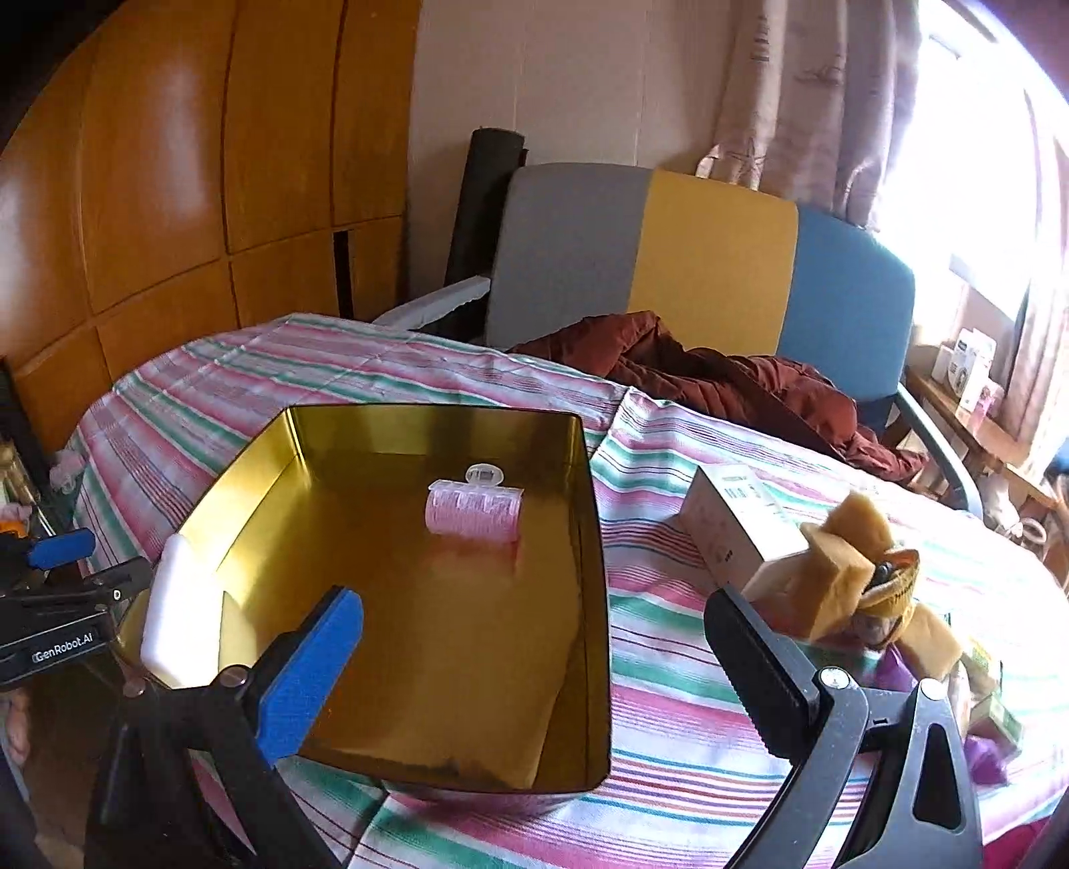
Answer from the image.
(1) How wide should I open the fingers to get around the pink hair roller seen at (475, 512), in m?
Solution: The estimated width of the pink hair roller seen at (475, 512) is 0.064 m.
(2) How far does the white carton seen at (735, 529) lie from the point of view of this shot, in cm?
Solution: The white carton seen at (735, 529) appears at a camera distance of 25.1 cm.
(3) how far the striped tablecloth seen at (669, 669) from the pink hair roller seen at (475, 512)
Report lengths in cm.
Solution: The distance separating the striped tablecloth seen at (669, 669) and the pink hair roller seen at (475, 512) is roughly 16.0 cm.
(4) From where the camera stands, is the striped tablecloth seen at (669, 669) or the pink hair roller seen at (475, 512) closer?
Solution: Between the pink hair roller seen at (475, 512) and the striped tablecloth seen at (669, 669), the nearer to the camera turns out to be the striped tablecloth.
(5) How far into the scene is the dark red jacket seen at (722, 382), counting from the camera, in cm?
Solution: Looking through the camera, the dark red jacket seen at (722, 382) is about 55.7 cm away.
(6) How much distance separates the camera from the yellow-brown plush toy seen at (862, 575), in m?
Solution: The camera is separated from the yellow-brown plush toy seen at (862, 575) by 0.192 m.
